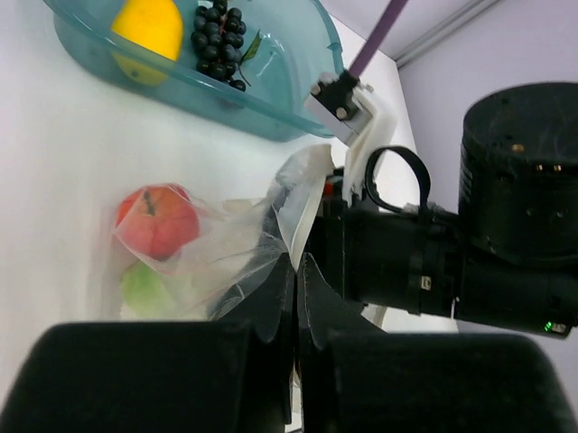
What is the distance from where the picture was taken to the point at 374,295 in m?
0.191

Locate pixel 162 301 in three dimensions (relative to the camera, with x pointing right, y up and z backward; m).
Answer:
(-0.110, -0.070, -0.293)

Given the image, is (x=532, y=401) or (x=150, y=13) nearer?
(x=532, y=401)

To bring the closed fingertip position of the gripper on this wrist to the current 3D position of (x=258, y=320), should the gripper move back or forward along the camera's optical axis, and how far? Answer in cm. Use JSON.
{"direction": "back", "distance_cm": 6.9}

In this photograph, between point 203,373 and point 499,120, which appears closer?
point 203,373

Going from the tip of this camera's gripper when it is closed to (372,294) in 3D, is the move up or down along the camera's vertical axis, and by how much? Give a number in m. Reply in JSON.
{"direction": "down", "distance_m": 0.023}

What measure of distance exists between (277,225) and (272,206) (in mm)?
13

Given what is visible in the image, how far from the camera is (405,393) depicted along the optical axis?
30mm

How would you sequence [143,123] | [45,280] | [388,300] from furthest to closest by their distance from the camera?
1. [143,123]
2. [45,280]
3. [388,300]

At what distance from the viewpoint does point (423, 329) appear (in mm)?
583

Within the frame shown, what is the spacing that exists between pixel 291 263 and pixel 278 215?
0.146ft

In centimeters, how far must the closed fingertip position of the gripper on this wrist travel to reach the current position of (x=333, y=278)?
4.5

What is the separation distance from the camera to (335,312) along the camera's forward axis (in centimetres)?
8.5

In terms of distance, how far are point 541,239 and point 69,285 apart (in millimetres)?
310

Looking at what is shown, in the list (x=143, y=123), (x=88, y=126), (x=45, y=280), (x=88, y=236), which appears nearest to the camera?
(x=45, y=280)

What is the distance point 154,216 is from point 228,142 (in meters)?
0.164

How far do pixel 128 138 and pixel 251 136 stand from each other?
0.520ft

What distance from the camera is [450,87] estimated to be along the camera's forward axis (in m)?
0.778

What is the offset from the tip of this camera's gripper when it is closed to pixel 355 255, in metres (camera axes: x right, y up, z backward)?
(0.032, -0.002, -0.042)

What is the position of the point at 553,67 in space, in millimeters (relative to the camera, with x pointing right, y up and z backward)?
(472, 273, -634)

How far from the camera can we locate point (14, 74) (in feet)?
0.972

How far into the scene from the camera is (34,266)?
0.868 ft

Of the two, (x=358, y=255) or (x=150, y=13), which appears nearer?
(x=358, y=255)

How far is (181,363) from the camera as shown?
32 millimetres

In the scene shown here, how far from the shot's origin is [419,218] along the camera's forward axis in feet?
0.614

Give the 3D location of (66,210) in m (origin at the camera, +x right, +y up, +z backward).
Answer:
(-0.189, 0.005, -0.290)
